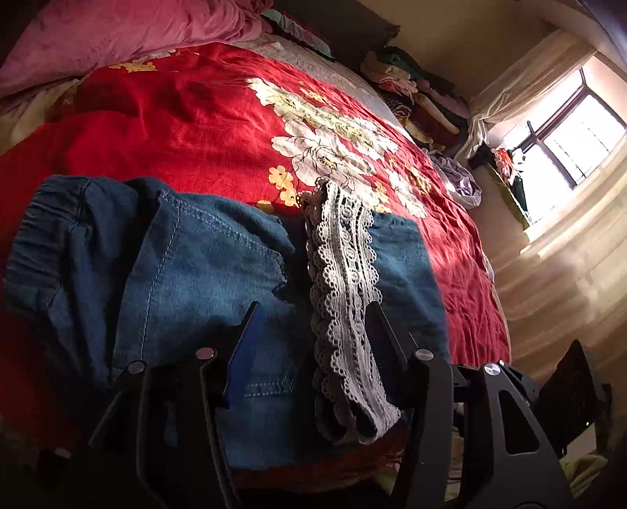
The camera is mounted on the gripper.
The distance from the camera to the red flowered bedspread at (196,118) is 20.4 centimetres.
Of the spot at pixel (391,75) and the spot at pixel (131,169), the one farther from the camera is the spot at pixel (391,75).
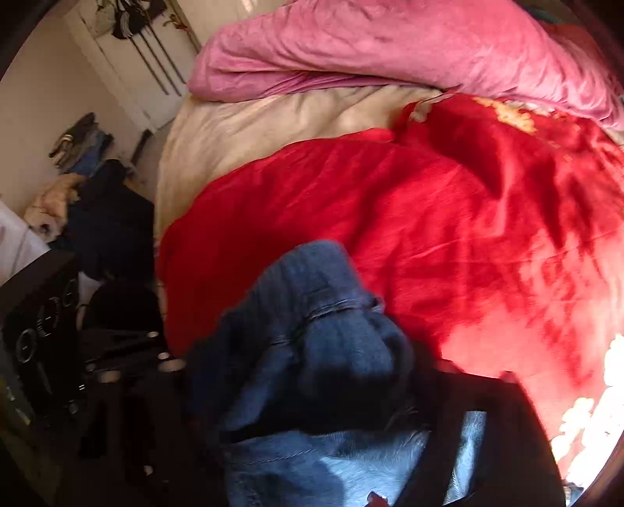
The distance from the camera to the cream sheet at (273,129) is 25.1 centimetres.
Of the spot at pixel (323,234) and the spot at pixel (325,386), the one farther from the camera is the spot at pixel (323,234).
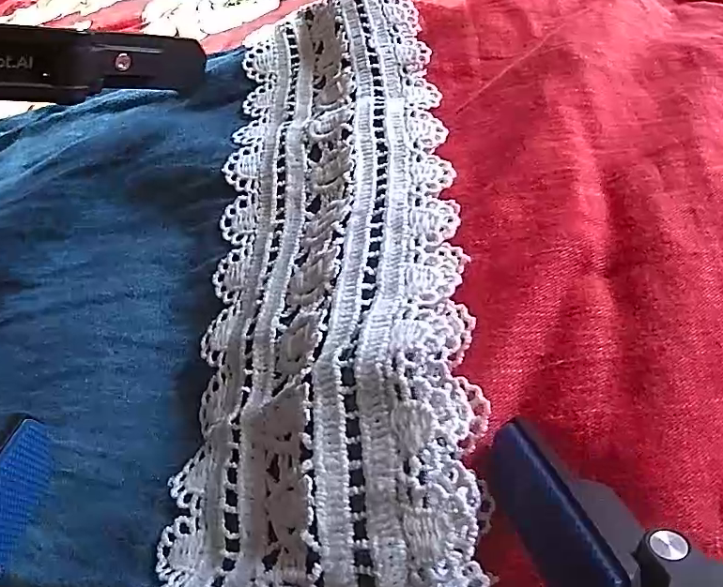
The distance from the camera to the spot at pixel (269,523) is 10.4 centimetres.
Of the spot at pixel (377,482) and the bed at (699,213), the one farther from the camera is the bed at (699,213).
